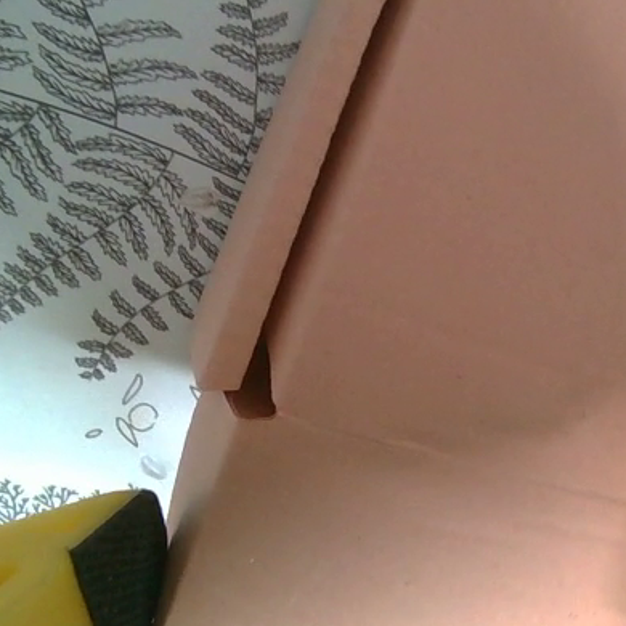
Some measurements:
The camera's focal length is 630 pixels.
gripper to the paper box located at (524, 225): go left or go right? Should be right.
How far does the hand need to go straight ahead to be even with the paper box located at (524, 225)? 3.0cm or so.
